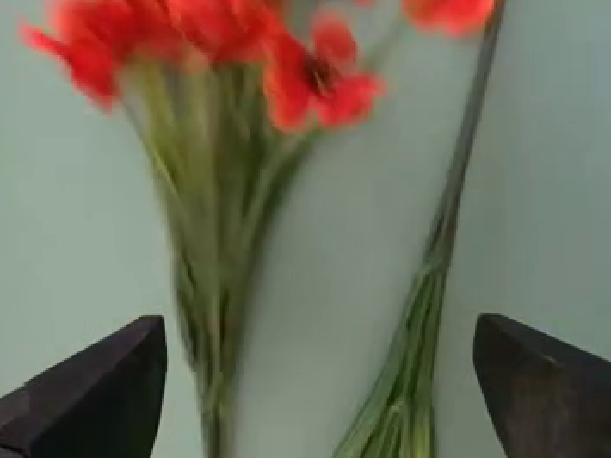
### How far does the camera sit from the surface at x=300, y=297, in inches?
approximately 8.6 in

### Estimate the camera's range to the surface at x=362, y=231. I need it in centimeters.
approximately 21.3 cm

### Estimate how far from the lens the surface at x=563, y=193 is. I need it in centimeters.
approximately 20.5 cm

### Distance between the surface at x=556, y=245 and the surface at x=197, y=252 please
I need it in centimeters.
approximately 13.2 cm

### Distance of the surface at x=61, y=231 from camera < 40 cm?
yep

